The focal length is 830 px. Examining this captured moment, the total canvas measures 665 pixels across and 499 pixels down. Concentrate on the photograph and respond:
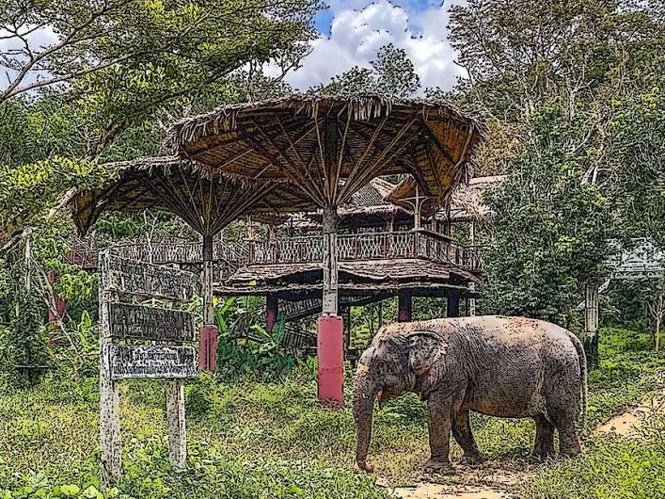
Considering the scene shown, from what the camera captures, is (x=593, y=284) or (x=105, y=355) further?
(x=593, y=284)

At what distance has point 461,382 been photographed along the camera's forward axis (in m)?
11.7

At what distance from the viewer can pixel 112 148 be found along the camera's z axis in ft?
87.3

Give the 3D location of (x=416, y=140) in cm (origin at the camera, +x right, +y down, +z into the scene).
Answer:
(176, -229, 1747)

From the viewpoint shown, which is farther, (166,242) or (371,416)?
(166,242)

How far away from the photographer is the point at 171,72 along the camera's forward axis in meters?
13.6

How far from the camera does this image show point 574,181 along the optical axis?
2037 centimetres

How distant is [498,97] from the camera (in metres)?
36.0

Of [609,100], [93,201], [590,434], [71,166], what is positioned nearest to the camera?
[71,166]

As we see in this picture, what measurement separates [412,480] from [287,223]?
1938 cm

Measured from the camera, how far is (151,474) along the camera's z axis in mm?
6936

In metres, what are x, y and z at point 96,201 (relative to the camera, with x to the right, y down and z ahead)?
(-5.89, -1.18, 20.48)

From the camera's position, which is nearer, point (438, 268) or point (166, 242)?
point (438, 268)

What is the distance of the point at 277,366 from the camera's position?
2044 cm

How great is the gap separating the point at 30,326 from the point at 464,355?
11276 millimetres

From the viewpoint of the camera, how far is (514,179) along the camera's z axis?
69.7ft

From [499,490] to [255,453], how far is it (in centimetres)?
363

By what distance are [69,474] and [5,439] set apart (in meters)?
6.13

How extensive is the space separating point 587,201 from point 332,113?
778 centimetres

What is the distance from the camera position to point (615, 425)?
15.2 metres

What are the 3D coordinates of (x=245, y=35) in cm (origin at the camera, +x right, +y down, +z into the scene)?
(-169, -412, 1588)

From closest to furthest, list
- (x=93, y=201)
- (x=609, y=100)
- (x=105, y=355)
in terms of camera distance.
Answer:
1. (x=105, y=355)
2. (x=93, y=201)
3. (x=609, y=100)

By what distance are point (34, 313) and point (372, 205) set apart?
505 inches
